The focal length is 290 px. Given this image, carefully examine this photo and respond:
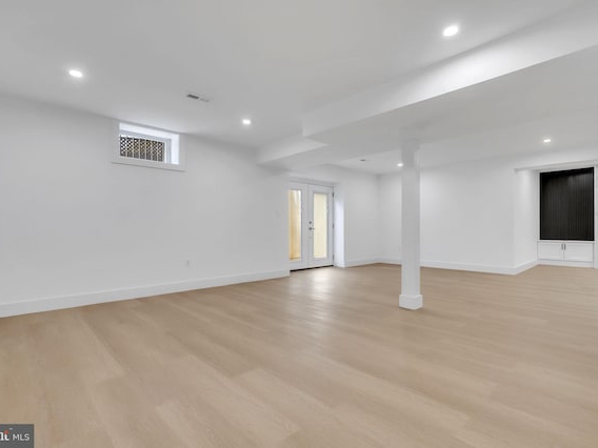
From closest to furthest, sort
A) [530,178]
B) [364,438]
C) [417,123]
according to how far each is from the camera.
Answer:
[364,438]
[417,123]
[530,178]

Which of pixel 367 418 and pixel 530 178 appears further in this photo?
pixel 530 178

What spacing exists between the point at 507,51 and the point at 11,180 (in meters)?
5.76

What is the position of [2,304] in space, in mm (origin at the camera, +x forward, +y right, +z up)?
(3727, -3769, -1024)

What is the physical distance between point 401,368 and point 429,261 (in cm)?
657

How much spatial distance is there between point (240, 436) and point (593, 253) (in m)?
9.67

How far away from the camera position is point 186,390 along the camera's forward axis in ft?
6.73

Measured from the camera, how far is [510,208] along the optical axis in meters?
6.85

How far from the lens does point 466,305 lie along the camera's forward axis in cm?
424

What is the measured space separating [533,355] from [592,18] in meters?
2.71

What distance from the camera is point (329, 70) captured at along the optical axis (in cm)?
320

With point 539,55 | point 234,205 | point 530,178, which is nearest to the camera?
point 539,55

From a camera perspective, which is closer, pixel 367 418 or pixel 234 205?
pixel 367 418

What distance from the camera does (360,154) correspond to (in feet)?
18.5

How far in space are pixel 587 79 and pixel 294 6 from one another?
105 inches

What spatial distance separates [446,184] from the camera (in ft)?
26.2

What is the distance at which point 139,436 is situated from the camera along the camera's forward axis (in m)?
1.59

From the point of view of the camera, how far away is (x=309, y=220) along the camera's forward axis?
26.2 ft

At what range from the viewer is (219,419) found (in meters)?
1.74

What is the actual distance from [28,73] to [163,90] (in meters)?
1.37

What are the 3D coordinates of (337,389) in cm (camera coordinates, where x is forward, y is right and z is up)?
(206, 27, -116)

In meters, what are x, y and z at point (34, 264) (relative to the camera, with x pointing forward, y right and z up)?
(3.94, -3.56, -0.54)
